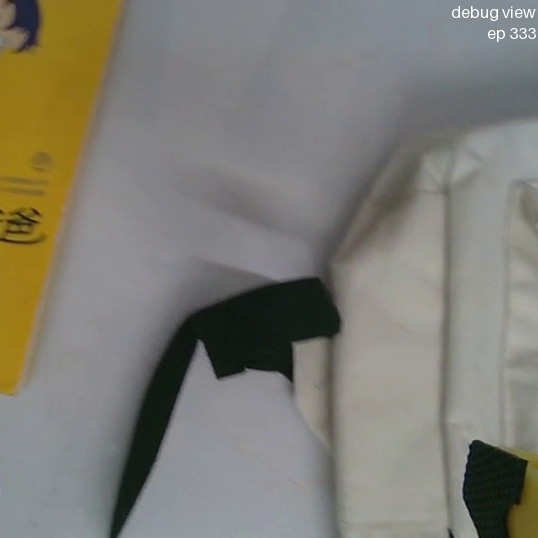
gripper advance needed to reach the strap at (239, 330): 9.0 cm
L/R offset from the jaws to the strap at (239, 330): 0.5 cm right
